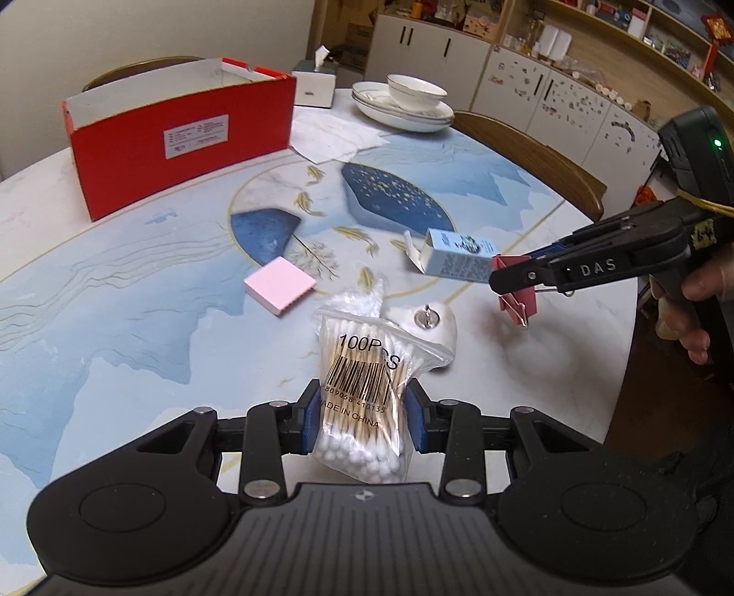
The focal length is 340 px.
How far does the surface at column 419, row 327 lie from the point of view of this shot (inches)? Around 9.6 inches.
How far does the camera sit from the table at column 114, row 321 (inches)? Around 8.6 inches.
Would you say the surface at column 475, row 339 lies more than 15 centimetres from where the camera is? Yes.
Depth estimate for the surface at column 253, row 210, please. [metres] Maybe 0.334 metres.
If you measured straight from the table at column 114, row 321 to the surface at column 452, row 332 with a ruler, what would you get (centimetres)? 26.1 centimetres or so.
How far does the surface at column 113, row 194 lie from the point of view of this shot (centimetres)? That's 28.2 centimetres.
